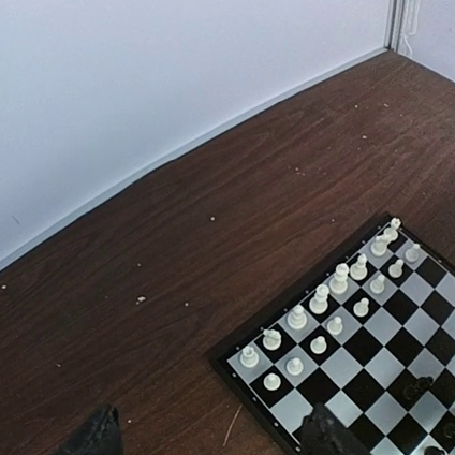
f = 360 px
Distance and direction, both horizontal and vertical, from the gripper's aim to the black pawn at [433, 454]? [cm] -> right 20.5 centimetres; down 19.7 centimetres
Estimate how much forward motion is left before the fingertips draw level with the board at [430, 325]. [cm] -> approximately 19.7 centimetres
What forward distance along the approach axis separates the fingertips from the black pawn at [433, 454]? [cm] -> approximately 8.2 centimetres
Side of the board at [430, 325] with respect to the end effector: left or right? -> right
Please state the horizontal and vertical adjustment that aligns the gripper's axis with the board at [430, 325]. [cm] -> right 23.1 centimetres; down 13.2 centimetres
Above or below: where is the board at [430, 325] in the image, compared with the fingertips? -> above
